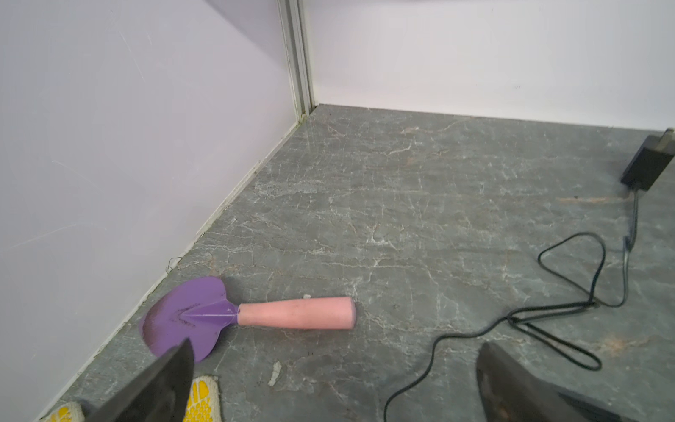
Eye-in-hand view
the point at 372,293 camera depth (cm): 28.6
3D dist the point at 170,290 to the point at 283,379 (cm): 15.9
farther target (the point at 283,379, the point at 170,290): point at 170,290
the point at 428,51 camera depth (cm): 49.7
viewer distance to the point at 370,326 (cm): 26.3
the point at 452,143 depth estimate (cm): 45.8
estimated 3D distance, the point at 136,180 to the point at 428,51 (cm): 48.6
